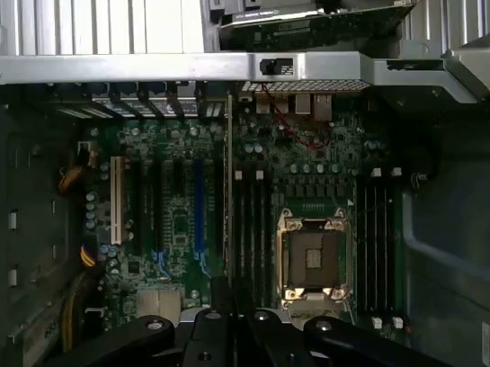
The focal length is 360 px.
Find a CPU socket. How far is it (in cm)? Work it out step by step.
Location: (313, 246)
Opposite edges: (314, 219), (314, 299)
Apparent span = 299 - 219 = 80 px
Actual span ~ 8.2 cm
Depth = focal length * actual span / apparent span = 360 * 8.2 / 80 = 36.9 cm
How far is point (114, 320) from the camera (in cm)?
36.1
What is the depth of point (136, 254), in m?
0.361
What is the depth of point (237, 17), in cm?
30.4
